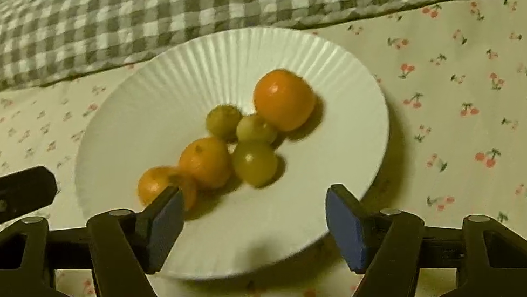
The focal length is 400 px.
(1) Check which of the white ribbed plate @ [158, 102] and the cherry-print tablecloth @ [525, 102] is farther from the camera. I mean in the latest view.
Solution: the white ribbed plate
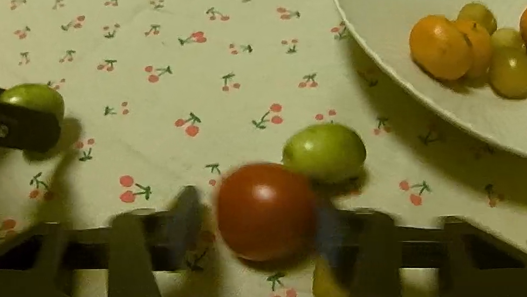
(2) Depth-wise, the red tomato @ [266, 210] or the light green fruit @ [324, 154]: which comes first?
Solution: the red tomato
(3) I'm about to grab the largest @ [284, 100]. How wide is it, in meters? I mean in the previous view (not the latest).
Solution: about 0.041 metres
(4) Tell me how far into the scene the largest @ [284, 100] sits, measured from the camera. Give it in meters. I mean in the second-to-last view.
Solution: about 0.254 metres
